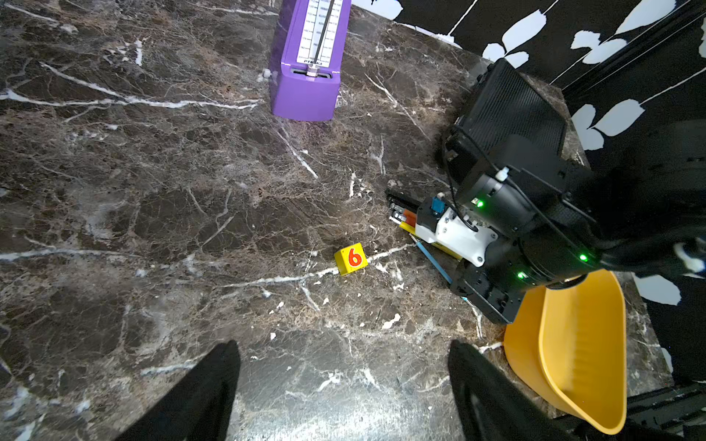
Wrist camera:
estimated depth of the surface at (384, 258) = 34.0 centimetres.
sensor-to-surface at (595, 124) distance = 66.1 centimetres.
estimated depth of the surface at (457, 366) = 9.2 centimetres.
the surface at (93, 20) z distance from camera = 30.1 centimetres.
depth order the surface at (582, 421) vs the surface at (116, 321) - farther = The surface at (582, 421).
